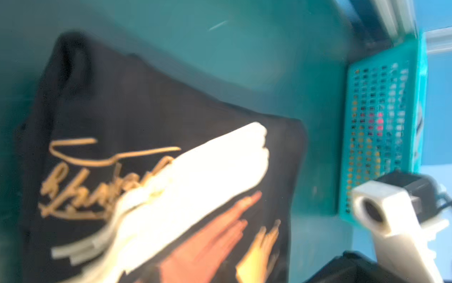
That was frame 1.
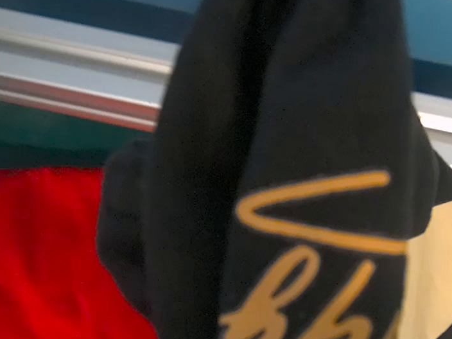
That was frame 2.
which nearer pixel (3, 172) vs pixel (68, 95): pixel (68, 95)
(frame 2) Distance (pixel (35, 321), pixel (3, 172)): 8.2 centimetres
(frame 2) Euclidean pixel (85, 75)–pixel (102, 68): 0.8 centimetres
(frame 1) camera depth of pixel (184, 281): 14.5 centimetres
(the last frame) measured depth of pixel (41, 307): 23.8 centimetres
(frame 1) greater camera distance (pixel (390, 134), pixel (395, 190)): pixel (390, 134)
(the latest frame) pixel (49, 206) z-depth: 25.8 centimetres
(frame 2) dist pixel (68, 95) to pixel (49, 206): 7.0 centimetres
